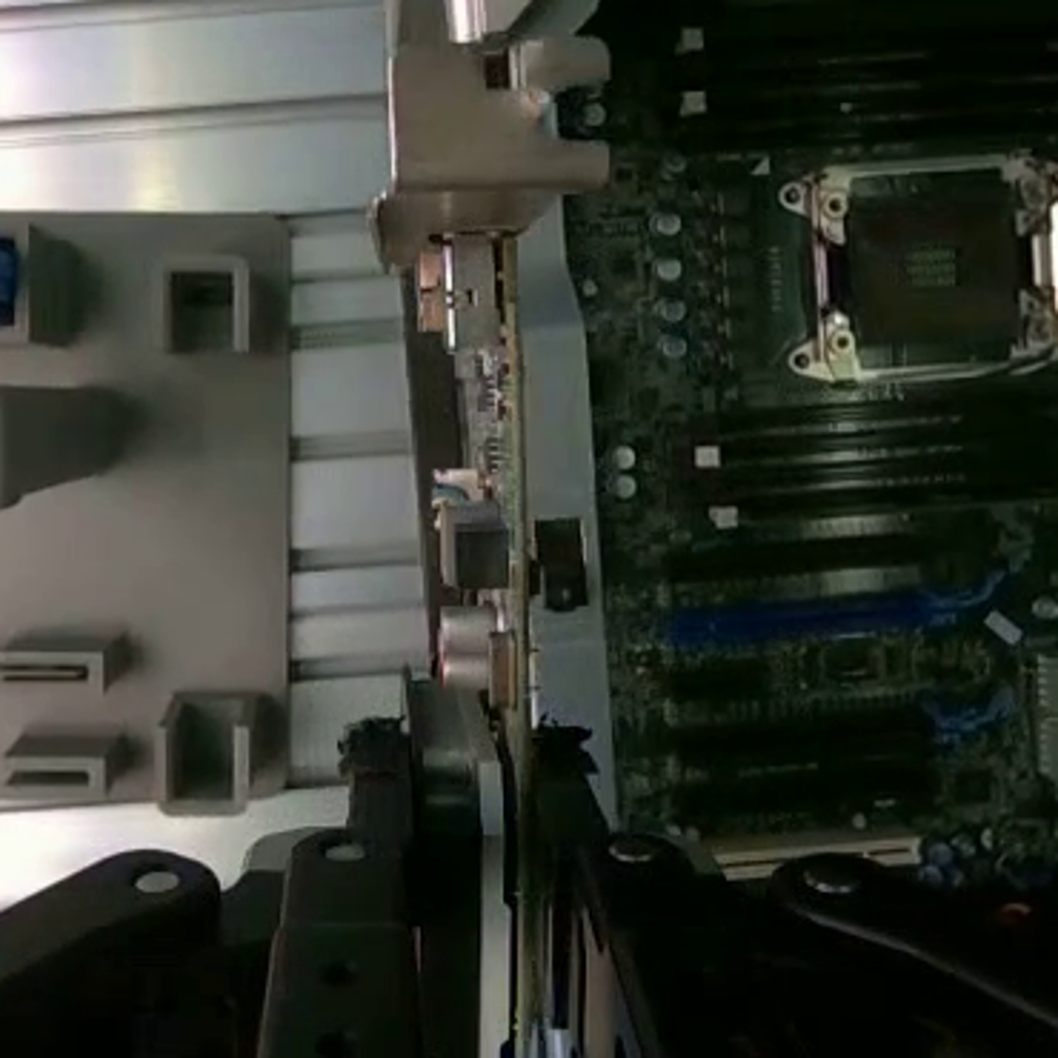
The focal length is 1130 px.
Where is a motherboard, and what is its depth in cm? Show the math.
Location: (950, 301)
Edges: (941, 6), (957, 881)
Size in pixels = sqrt((957 - 941)^2 + (881 - 6)^2) = 875 px
Real size: about 30.2 cm
Depth = focal length * real size / size in pixels = 1130 * 30.2 / 875 = 39.0 cm
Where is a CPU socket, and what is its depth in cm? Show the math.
Location: (930, 250)
Edges: (813, 276), (1049, 260)
Size in pixels = sqrt((1049 - 813)^2 + (276 - 260)^2) = 237 px
Real size: about 8.1 cm
Depth = focal length * real size / size in pixels = 1130 * 8.1 / 237 = 38.6 cm
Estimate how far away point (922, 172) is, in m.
0.38
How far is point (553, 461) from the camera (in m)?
0.23
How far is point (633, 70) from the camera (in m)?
0.37
